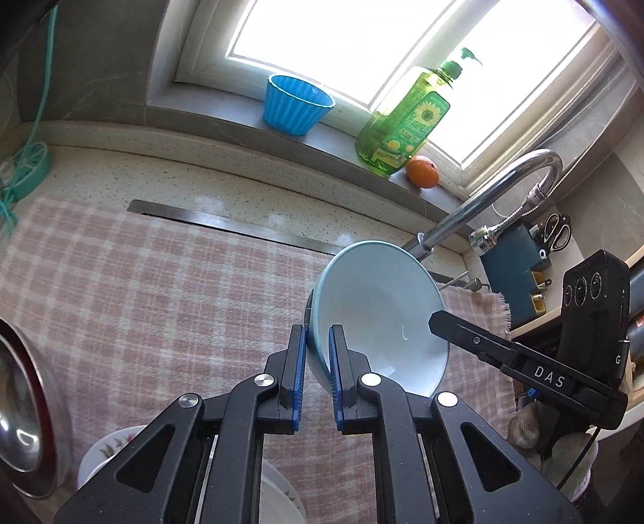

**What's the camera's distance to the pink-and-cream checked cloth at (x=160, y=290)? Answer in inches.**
8.1 inches

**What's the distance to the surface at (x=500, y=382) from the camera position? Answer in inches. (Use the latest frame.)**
15.6 inches

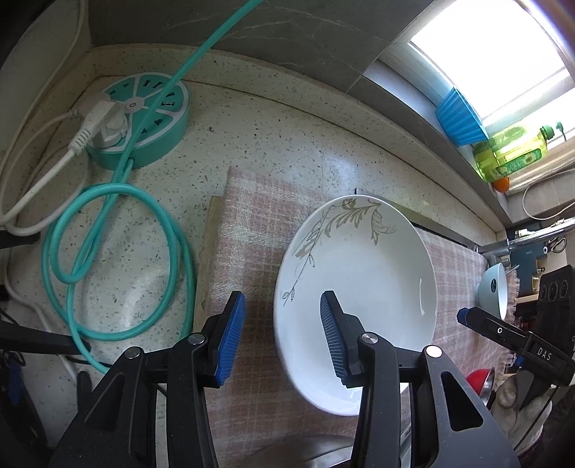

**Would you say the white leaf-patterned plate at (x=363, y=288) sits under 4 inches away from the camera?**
No

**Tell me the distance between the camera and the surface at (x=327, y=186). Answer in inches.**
9.4 inches

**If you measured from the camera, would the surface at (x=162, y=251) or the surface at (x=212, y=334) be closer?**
The surface at (x=212, y=334)

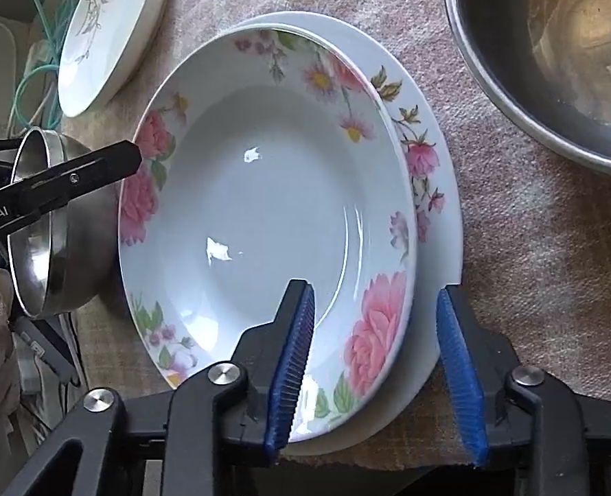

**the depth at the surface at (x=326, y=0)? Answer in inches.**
7.3 inches

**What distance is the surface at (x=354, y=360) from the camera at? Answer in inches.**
5.8 inches

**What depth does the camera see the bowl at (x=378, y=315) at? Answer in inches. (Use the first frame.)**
6.8 inches

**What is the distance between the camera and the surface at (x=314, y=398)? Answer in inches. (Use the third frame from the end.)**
8.8 inches

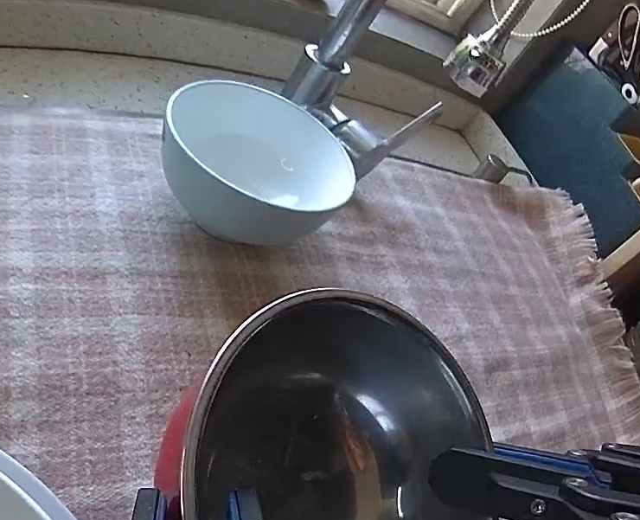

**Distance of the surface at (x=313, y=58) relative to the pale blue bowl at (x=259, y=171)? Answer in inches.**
4.3 inches

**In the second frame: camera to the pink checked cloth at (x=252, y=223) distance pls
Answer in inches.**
6.2 inches

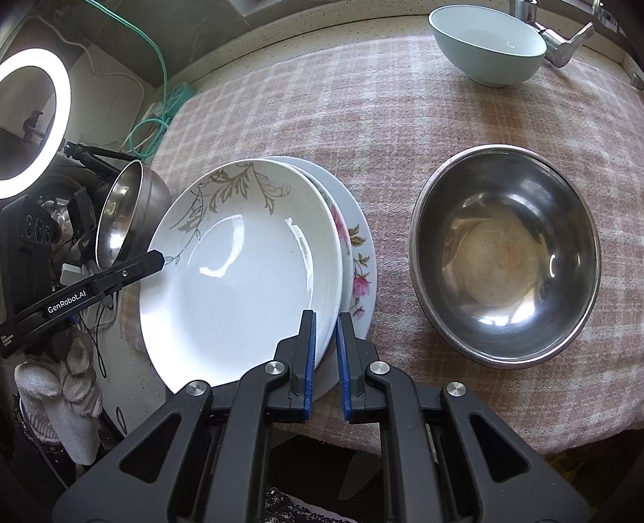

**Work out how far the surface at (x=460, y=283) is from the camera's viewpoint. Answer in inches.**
5.3 inches

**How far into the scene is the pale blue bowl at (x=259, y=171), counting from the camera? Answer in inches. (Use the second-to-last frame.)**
12.6 inches

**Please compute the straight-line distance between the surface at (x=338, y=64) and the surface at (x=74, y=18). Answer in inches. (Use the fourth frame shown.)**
8.9 inches

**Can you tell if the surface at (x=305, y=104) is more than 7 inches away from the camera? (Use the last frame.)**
Yes

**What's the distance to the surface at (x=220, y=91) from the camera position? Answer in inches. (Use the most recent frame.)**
12.2 inches

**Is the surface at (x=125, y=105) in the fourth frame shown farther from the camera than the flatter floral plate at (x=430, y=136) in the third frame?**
Yes

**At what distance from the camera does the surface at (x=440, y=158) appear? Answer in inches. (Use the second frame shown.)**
12.0 inches

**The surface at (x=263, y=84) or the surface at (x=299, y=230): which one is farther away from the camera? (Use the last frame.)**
The surface at (x=263, y=84)

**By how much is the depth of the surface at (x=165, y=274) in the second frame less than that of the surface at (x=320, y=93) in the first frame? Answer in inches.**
7.5 inches

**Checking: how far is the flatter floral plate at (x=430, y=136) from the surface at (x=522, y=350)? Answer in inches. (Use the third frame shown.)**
3.4 inches

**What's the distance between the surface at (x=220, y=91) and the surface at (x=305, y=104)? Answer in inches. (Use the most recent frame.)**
7.7 inches

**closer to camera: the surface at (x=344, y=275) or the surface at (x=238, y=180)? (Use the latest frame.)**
The surface at (x=344, y=275)

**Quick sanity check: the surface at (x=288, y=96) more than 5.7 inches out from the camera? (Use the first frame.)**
Yes

